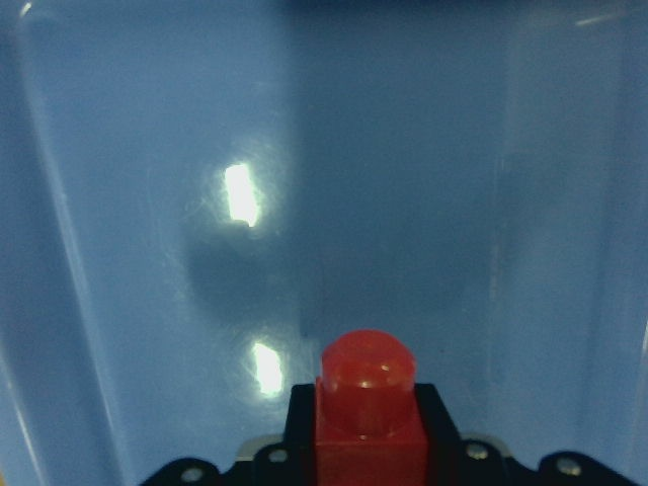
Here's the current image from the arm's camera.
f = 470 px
checking depth order, point [586, 58] or point [557, 327] nearer the camera? Answer in a sentence. Of point [586, 58] and point [557, 327], the lower depth value goes to point [586, 58].
Estimate how far from the lens point [512, 285] is. Answer in a sentence. Point [512, 285] appears at a camera distance of 220 millimeters.
Tell me the distance from the camera to point [127, 62]. Answer in a sentence. Point [127, 62] is at a depth of 178 millimeters.
